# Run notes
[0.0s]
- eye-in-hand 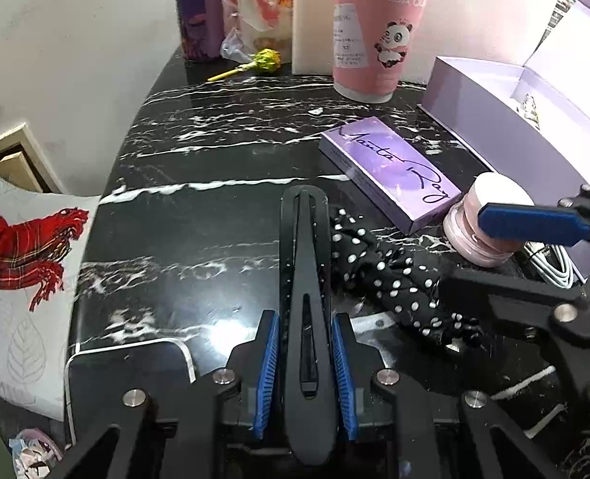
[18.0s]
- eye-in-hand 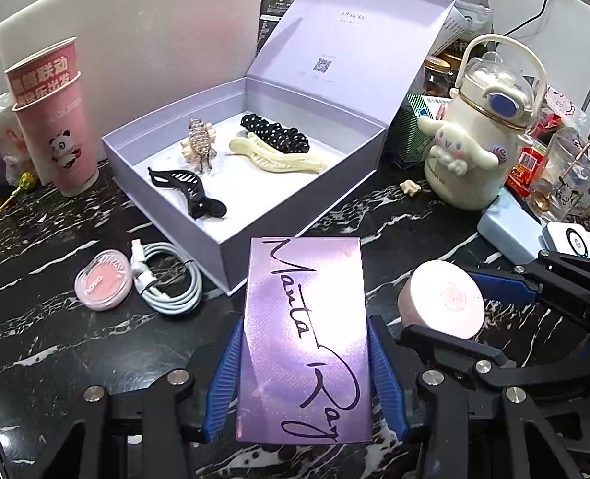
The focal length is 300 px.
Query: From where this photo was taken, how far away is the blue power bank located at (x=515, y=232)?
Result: Roughly 245 mm
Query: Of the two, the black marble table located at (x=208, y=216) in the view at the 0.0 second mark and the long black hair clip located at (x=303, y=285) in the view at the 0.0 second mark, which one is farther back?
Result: The black marble table
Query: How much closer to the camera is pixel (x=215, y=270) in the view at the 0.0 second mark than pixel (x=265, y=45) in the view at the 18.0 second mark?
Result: 212 mm
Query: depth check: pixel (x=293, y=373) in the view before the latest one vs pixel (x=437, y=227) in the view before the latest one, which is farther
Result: Pixel (x=437, y=227) in the view before the latest one
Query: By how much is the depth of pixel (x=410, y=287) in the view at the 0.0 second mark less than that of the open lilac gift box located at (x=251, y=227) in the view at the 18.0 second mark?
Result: 71 mm
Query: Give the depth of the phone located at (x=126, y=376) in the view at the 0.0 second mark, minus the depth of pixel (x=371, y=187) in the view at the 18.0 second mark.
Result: -206 mm
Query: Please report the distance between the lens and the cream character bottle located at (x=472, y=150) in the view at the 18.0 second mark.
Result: Roughly 226 mm
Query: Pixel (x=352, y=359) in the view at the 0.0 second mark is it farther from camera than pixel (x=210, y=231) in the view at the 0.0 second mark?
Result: No
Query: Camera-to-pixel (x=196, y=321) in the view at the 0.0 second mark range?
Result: Roughly 131 mm
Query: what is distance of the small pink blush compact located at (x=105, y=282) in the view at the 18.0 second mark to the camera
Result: Roughly 203 mm
